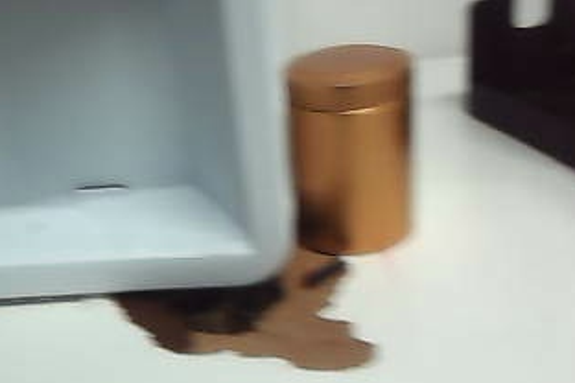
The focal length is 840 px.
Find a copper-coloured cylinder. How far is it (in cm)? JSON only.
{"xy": [349, 91], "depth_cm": 28.0}
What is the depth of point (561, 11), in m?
0.324
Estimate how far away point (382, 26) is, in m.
0.483
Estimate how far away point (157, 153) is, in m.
0.319
